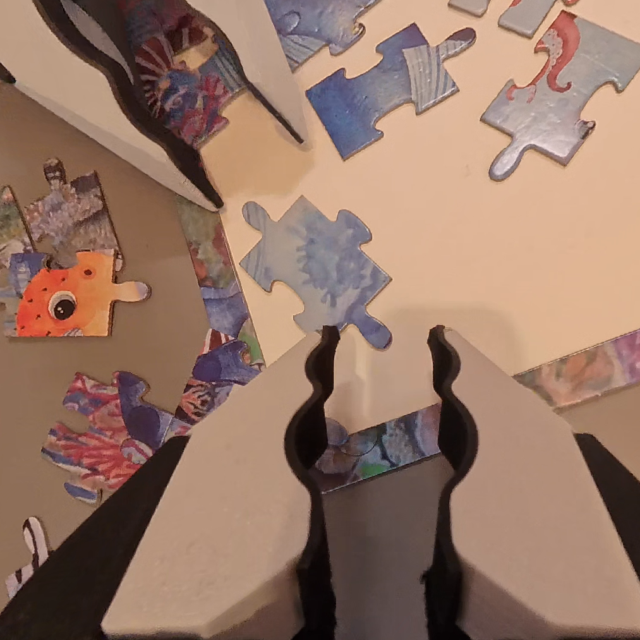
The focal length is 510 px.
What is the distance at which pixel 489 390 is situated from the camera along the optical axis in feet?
0.332

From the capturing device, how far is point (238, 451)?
0.294 feet

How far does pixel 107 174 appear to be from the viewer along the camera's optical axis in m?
0.226

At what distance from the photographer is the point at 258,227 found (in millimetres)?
197

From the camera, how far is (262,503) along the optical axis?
78mm

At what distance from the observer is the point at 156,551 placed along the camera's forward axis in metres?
0.071

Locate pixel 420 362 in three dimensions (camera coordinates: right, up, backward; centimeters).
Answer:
(3.4, -1.5, -16.5)

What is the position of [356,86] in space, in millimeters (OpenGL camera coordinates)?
(16, 83, -198)

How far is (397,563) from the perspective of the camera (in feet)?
0.492

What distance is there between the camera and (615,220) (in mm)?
156

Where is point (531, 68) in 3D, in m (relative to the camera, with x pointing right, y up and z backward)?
(0.074, 0.085, -0.179)

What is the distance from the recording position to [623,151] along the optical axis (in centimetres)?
16.1
